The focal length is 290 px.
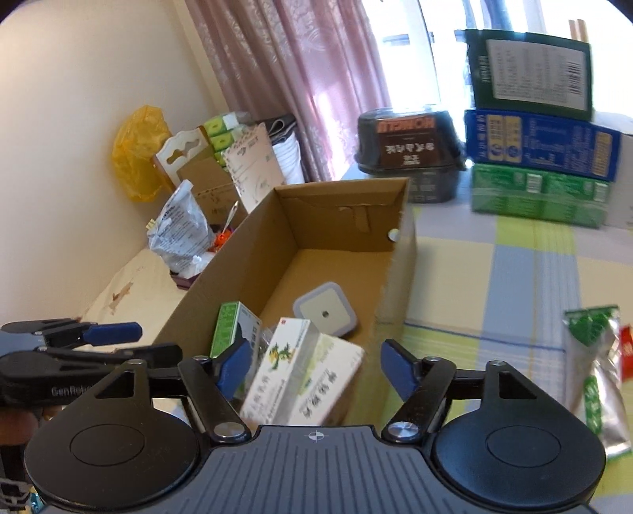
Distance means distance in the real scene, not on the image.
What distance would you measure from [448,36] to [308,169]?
1.171m

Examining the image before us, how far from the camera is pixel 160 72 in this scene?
1286 mm

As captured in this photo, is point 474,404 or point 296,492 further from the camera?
point 474,404

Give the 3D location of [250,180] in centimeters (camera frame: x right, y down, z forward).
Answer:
(-26.7, -37.7, 115.3)

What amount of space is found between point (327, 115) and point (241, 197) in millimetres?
741

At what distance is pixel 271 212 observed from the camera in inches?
17.22

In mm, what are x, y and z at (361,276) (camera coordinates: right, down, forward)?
(67, 6, 430)

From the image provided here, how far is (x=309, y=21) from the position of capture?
42.05 inches

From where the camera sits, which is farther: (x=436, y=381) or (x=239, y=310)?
(x=239, y=310)

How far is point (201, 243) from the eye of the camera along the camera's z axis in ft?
3.552

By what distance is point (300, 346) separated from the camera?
28.8 centimetres

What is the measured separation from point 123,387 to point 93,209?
61.38 inches

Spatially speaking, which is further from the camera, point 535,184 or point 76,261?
point 76,261

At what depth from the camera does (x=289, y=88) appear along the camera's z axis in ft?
4.428

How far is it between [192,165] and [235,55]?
36.55 inches

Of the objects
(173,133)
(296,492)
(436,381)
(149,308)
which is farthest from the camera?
(173,133)

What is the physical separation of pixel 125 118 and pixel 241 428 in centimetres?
174.9

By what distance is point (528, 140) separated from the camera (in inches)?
12.77

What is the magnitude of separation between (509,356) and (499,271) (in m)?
0.135

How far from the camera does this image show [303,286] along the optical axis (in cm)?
44.9

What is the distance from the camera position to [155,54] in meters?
1.211

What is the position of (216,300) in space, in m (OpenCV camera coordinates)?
(-0.120, 0.033, 0.346)

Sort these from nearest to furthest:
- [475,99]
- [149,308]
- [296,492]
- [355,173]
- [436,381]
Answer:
[296,492] < [436,381] < [475,99] < [355,173] < [149,308]
